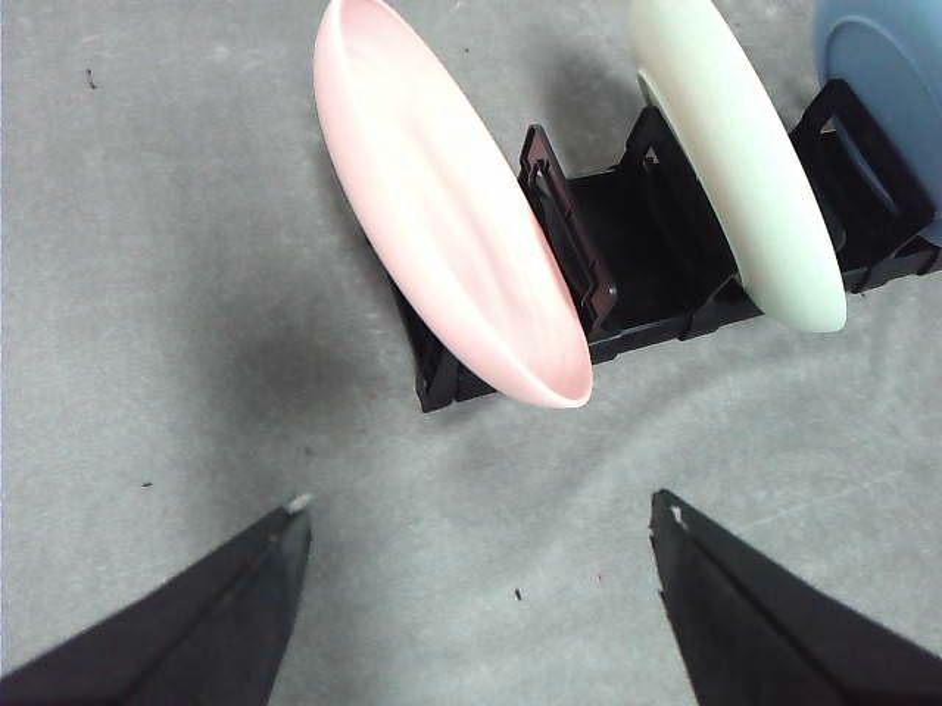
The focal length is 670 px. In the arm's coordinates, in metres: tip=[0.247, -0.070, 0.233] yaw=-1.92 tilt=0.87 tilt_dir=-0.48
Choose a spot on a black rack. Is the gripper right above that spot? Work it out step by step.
Black rack: pixel (633, 231)
Going straight down, the gripper lands at: (419, 640)
Gap right in the image ≈ 0.119 m
Gap up in the image ≈ 0.228 m
Image right, in the arm's axes = (cos(yaw), sin(yaw)) = (cos(-1.92), sin(-1.92)) = (-0.342, -0.940)
Image up, in the arm's axes = (-sin(yaw), cos(yaw)) = (0.940, -0.342)
Move = gap right * image right + gap up * image up = 0.119 * (-0.342, -0.940) + 0.228 * (0.940, -0.342) = (0.174, -0.190) m
Goal = tip + move = (0.247, -0.070) + (0.174, -0.190) = (0.421, -0.260) m
Length of the move = sqrt(0.174^2 + (-0.190)^2) = 0.258 m
Lined up (within 0.02 m)? 0.258 >= 0.02, so no
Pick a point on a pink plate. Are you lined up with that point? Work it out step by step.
Pink plate: pixel (449, 224)
Going straight down, the gripper lands at: (419, 640)
Gap right in the image ≈ 0.002 m
Gap up in the image ≈ 0.173 m
Image right, in the arm's axes = (cos(yaw), sin(yaw)) = (cos(-1.92), sin(-1.92)) = (-0.342, -0.940)
Image up, in the arm's axes = (-sin(yaw), cos(yaw)) = (0.940, -0.342)
Move = gap right * image right + gap up * image up = 0.002 * (-0.342, -0.940) + 0.173 * (0.940, -0.342) = (0.162, -0.061) m
Goal = tip + move = (0.247, -0.070) + (0.162, -0.061) = (0.409, -0.131) m
Length of the move = sqrt(0.162^2 + (-0.061)^2) = 0.173 m
Lined up (within 0.02 m)? 0.173 >= 0.02, so no
